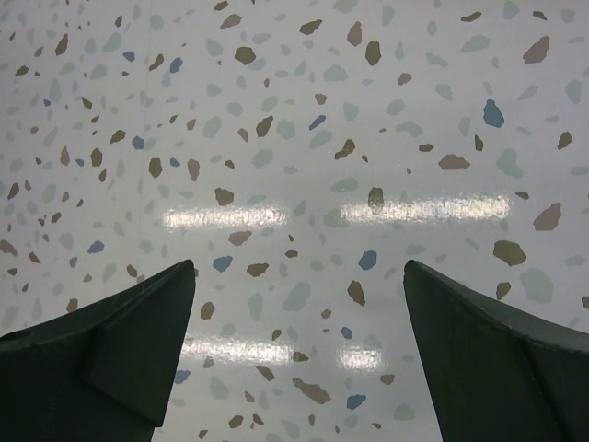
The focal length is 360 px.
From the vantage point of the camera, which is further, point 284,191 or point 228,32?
point 228,32

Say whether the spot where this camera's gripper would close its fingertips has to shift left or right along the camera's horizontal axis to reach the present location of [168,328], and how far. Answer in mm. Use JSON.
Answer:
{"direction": "left", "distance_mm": 43}

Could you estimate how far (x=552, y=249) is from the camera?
0.239 m

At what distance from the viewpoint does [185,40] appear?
337 mm

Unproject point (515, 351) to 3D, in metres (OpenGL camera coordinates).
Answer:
(0.043, -0.025, -0.072)

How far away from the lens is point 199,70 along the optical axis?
33.0cm

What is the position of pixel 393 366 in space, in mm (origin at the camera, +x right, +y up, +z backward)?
(66, -100, -259)

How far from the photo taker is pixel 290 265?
0.288 metres

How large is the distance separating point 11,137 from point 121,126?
5.69 inches

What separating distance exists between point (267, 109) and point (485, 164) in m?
0.177

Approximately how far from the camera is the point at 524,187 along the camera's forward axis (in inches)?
9.74

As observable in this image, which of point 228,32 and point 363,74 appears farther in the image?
point 228,32

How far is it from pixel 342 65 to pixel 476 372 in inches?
10.37

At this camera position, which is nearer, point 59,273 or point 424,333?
point 424,333

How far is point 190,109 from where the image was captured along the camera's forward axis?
0.328 metres

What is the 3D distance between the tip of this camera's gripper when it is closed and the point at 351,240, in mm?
133

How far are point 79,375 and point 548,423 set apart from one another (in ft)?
0.297

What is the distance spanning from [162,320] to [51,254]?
0.316m

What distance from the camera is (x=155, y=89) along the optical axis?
34.1 cm

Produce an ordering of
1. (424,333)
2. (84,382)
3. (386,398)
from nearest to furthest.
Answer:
(84,382)
(424,333)
(386,398)

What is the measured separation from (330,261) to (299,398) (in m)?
0.107

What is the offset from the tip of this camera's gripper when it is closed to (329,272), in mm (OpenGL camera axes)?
(22, -17, -129)

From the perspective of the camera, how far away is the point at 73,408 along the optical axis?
7.1 centimetres

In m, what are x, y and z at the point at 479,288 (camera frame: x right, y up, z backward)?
(0.122, -0.043, -0.249)

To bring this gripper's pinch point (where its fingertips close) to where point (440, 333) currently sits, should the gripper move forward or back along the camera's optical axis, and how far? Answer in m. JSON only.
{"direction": "back", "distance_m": 0.038}

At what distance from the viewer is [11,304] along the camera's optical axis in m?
0.364

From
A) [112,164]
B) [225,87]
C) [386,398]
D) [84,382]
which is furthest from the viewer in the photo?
[112,164]
